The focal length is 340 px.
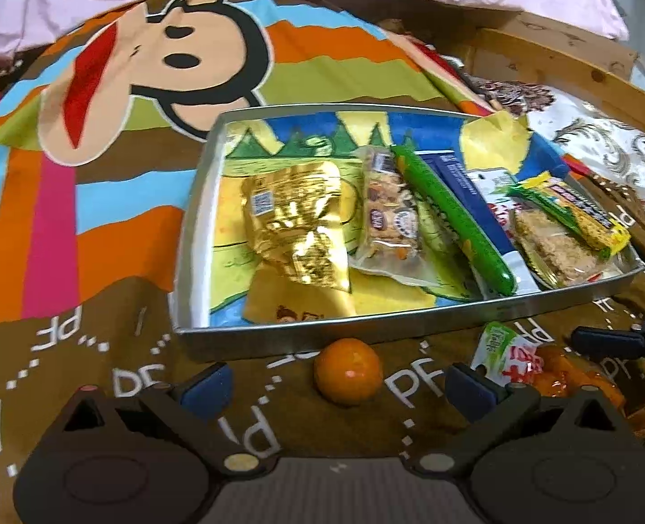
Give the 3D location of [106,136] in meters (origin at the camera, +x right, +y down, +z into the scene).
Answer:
(-0.211, -0.126, 0.259)

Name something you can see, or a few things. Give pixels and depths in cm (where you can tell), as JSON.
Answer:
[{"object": "crinkly gold foil packet", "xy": [299, 225], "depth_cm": 19.0}, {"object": "shiny silver metal tray", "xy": [189, 243], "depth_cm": 19.2}, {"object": "small round orange fruit", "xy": [347, 371], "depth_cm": 14.5}, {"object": "long green stick pack", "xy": [454, 223], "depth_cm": 19.8}, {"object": "clear-wrapped pale crumbly cake", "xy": [551, 250]}, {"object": "dark blue flat pack", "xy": [461, 187], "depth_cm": 24.8}]

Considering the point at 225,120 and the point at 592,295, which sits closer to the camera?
the point at 592,295

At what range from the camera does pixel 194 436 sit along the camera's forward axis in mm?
66

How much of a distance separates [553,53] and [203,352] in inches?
26.82

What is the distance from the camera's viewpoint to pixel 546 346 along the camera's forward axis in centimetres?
15.6

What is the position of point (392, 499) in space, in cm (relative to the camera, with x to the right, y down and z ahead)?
(1.2, 4.1, 4.6)

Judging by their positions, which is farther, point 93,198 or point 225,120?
point 225,120

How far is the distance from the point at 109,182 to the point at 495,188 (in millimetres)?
345

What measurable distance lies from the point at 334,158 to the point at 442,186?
0.415 ft

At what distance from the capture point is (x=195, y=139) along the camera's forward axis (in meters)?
0.304

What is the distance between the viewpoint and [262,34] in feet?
1.219

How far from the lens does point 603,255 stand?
0.632ft

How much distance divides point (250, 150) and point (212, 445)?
295mm

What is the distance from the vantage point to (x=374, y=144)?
0.326 m

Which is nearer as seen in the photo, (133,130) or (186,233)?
(186,233)

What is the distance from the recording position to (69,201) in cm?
20.9

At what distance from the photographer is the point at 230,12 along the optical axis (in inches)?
14.77
